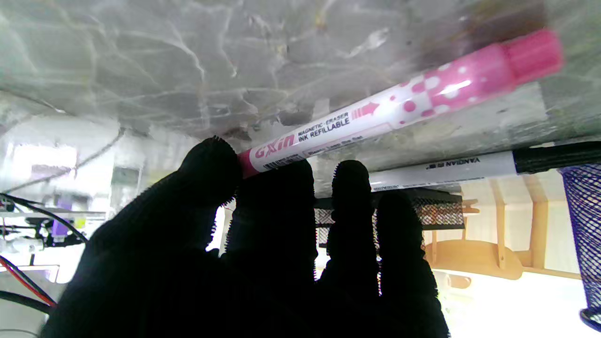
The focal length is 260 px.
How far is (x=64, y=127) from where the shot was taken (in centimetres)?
10.8

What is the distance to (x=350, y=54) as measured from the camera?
2.45 inches

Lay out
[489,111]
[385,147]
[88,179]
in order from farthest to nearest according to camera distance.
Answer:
[88,179] → [385,147] → [489,111]

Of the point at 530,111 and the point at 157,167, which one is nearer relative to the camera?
the point at 530,111

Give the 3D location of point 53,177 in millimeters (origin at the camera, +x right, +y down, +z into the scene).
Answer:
(-203, 4, 214)

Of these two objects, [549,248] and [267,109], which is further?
[549,248]

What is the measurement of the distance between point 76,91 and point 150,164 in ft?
0.321

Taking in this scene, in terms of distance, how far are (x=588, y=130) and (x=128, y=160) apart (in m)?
0.237

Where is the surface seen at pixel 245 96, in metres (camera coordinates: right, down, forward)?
(-0.015, -0.024, 0.082)

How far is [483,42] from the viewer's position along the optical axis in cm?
5.8

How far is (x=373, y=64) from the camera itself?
0.066m

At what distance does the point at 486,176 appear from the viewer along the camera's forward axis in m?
0.138

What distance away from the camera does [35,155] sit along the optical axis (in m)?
0.149

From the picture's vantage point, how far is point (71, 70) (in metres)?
0.069

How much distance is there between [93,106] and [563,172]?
26.6 centimetres

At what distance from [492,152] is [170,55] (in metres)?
0.160

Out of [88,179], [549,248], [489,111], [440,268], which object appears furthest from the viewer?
[440,268]

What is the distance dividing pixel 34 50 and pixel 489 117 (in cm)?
14.2

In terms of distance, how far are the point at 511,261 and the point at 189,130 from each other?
0.518 meters

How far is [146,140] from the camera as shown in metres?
0.124

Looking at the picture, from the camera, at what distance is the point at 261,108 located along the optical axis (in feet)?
0.297

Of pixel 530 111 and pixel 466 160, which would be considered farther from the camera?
pixel 466 160

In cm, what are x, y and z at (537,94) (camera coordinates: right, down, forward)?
(7.7, -2.5, 8.0)
